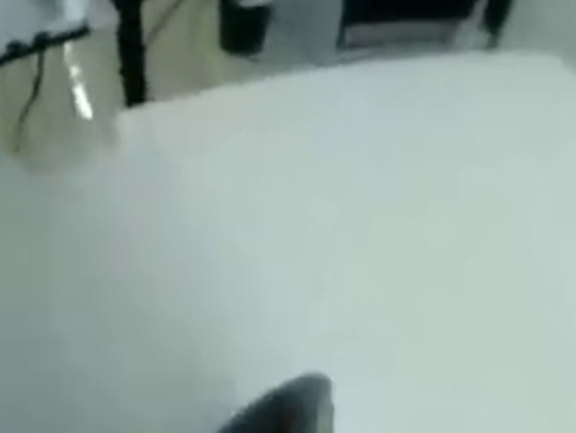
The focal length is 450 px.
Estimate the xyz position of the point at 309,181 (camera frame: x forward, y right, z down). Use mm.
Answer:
(399, 19, -31)

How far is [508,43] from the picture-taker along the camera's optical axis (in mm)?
2309

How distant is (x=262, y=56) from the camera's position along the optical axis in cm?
217.9

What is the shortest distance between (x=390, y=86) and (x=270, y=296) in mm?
351

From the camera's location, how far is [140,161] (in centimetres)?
39.5

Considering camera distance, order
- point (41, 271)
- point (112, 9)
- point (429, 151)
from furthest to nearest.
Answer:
1. point (429, 151)
2. point (112, 9)
3. point (41, 271)

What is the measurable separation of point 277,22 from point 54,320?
2.161 metres

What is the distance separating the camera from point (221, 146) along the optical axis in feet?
1.381

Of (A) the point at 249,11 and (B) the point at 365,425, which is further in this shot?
(A) the point at 249,11

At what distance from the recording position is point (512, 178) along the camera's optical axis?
1.461 ft

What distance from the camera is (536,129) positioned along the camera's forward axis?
1.756ft

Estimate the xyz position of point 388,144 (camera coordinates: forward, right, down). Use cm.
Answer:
(45.3, 10.2, -7.4)

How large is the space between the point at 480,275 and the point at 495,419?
124 mm

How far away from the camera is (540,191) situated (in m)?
0.437

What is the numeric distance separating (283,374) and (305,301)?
5.8 cm

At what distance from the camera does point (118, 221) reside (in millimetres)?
342

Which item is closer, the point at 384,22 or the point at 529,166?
the point at 529,166

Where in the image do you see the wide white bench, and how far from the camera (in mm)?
[395, 262], 343 mm
